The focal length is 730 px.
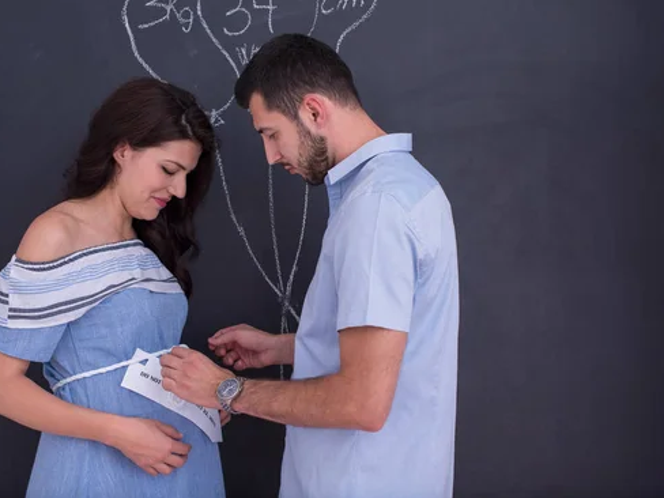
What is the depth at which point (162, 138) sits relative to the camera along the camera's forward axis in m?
1.41

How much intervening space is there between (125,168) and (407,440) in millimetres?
751

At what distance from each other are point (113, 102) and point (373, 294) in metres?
0.70

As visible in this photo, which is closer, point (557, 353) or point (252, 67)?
point (252, 67)

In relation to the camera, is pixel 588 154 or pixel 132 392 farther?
pixel 588 154

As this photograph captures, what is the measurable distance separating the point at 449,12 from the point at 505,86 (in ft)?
0.70

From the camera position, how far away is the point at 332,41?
171 centimetres

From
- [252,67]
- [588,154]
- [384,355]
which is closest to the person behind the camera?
[384,355]

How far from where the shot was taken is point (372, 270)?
108 cm

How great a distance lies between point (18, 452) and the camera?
5.91 feet

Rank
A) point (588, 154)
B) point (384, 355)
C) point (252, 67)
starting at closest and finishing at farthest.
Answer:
point (384, 355) < point (252, 67) < point (588, 154)

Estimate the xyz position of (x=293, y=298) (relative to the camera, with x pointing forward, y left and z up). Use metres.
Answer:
(1.76, 0.09, -0.12)

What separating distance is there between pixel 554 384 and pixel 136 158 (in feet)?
3.52

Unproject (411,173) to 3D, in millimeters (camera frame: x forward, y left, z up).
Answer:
(1187, -128, 122)

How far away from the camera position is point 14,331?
4.13ft

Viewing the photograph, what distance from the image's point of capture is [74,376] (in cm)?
135

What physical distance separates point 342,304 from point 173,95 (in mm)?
608

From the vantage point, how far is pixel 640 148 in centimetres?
170

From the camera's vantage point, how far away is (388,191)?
3.68ft

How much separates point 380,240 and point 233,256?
0.74 metres

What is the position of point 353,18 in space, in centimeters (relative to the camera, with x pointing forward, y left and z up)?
(171, -5, 54)

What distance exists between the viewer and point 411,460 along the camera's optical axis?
1233mm
